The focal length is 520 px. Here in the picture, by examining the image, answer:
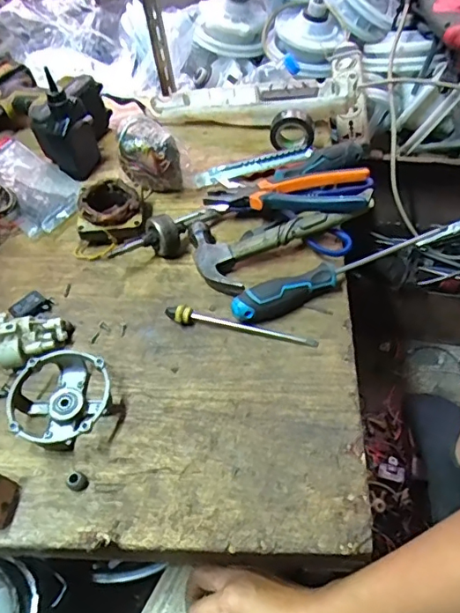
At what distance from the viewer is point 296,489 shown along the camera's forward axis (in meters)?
0.436

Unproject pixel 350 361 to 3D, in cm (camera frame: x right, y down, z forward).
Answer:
(11.6, 5.3, 50.3)

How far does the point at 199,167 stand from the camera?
70.6cm

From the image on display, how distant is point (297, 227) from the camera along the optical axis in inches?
22.38

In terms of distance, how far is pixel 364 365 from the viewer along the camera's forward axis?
0.855 m

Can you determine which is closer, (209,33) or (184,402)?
(184,402)

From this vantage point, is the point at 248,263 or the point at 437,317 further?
the point at 437,317

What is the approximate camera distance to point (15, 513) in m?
0.445

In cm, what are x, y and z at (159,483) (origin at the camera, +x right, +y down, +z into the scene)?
(-6.1, 15.1, 44.9)

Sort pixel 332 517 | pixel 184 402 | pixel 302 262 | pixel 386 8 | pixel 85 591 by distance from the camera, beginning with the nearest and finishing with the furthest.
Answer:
1. pixel 332 517
2. pixel 184 402
3. pixel 302 262
4. pixel 85 591
5. pixel 386 8

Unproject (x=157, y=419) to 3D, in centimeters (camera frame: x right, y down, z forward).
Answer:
(-6.7, 10.5, 48.6)

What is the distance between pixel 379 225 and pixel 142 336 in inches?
21.70

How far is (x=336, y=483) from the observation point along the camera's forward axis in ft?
1.424

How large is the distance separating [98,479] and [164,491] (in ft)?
0.197

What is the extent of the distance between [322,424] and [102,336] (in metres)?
0.242

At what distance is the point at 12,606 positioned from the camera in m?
0.522

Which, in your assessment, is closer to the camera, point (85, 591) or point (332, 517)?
point (332, 517)

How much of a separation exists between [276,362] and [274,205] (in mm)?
187

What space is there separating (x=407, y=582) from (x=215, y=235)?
1.316 ft

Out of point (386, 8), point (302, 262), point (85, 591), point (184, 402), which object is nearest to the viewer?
point (184, 402)

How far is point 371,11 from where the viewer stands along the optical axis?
0.844 metres

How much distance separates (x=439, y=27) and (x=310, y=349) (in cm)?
60.1

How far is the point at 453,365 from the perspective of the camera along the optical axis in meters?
0.846
